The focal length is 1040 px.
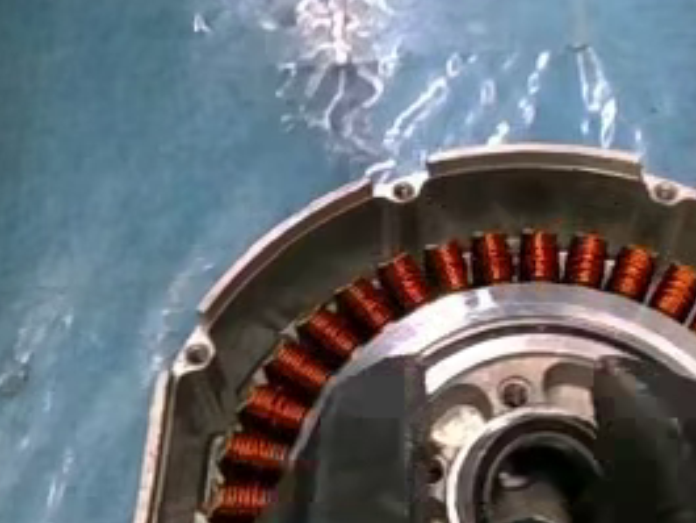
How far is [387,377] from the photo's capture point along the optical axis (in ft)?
0.294

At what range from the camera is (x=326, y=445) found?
79 mm

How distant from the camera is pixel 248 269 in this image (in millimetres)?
124

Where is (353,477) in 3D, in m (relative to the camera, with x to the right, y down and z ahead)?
(0.001, 0.015, 0.074)

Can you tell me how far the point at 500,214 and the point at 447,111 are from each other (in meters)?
0.052

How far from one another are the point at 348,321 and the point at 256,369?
1.3 centimetres

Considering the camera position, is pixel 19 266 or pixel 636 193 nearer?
pixel 636 193

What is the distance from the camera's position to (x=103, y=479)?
0.147m

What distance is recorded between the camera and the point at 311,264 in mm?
129

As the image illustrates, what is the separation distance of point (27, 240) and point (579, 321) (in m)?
0.091

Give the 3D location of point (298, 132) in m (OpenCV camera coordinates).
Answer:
(-0.008, -0.022, 0.178)

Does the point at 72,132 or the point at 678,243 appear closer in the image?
the point at 678,243

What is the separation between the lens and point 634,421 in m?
0.083

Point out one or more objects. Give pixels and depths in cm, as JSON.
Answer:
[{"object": "silver hub", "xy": [526, 516], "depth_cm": 10.9}]

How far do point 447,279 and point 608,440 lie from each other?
42mm

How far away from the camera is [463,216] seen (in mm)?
131

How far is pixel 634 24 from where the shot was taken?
188 mm

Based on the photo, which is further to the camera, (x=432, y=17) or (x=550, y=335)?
(x=432, y=17)
